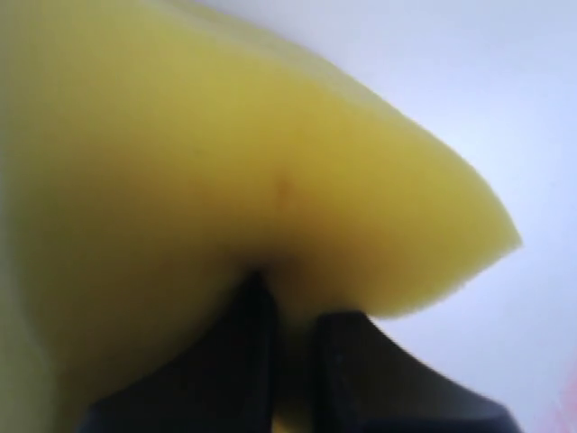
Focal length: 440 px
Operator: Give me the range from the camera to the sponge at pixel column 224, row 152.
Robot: about 4.4 inches
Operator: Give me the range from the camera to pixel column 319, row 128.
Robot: about 4.6 inches
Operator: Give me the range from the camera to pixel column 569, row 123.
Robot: about 5.6 inches
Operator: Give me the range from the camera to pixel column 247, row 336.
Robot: about 3.2 inches
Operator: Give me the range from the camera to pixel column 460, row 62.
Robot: about 5.0 inches
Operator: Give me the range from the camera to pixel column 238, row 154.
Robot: about 4.5 inches
